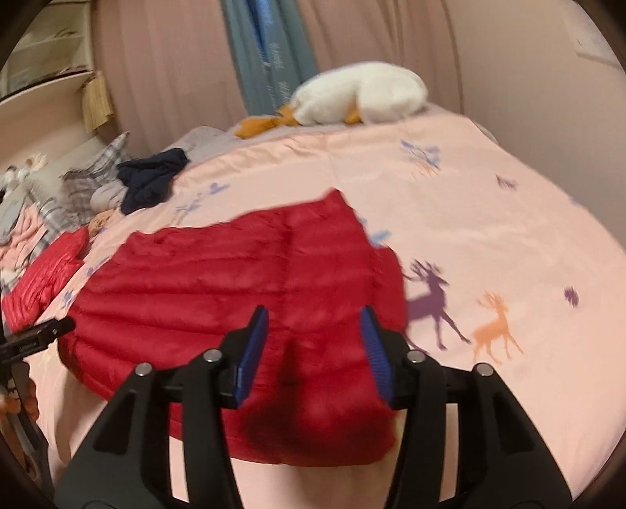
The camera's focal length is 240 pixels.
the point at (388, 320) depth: 15.5cm
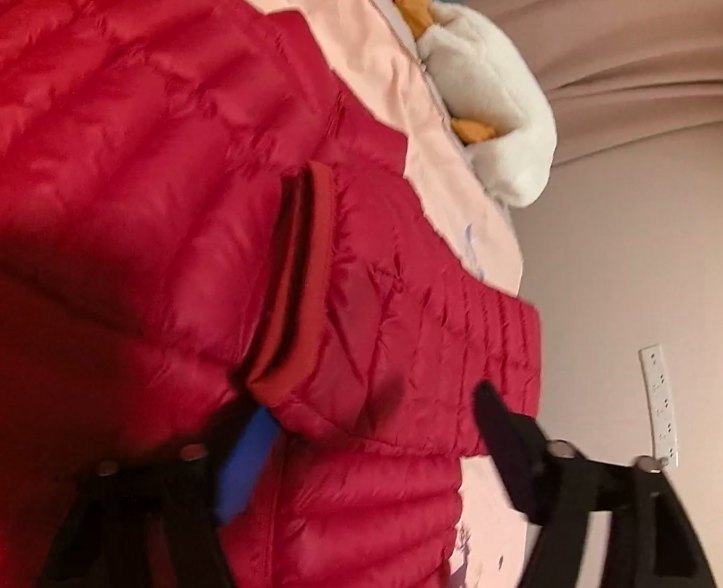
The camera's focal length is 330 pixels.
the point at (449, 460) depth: 21.9cm
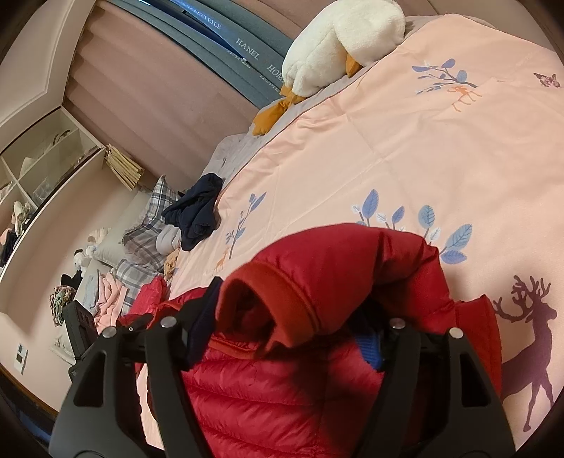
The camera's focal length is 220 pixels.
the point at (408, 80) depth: 33.1cm
